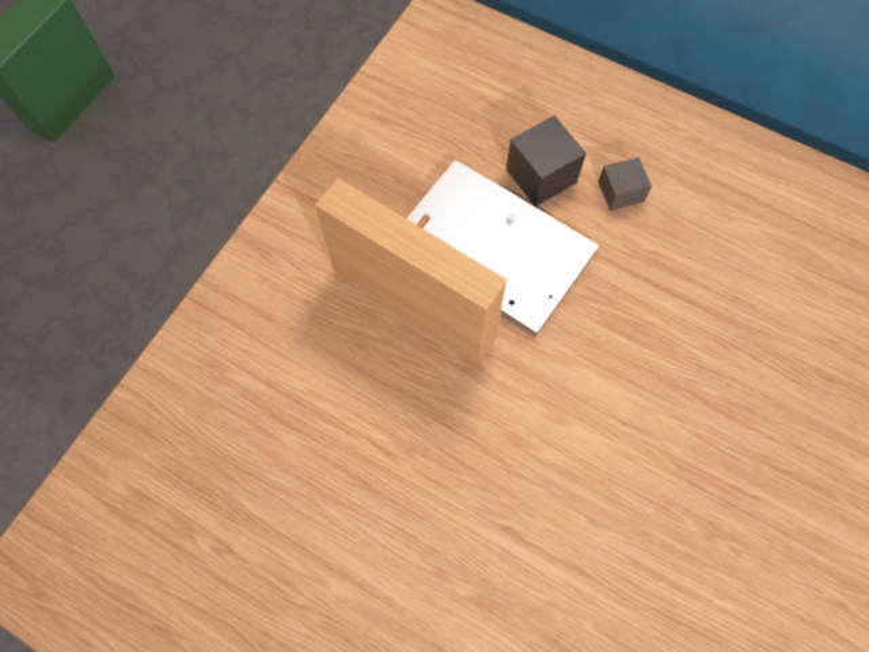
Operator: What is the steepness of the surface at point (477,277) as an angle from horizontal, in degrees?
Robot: 0
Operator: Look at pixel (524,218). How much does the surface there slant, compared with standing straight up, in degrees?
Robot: 90
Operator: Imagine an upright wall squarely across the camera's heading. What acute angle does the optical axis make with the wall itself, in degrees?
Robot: 22
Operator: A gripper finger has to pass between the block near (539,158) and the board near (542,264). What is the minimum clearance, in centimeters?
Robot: 1.1
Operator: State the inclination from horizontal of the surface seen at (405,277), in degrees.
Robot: 90
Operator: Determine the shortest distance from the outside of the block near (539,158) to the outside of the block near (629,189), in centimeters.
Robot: 2.5
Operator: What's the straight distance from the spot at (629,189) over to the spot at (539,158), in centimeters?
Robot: 11.4
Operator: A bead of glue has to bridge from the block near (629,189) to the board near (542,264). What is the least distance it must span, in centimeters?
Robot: 5.9
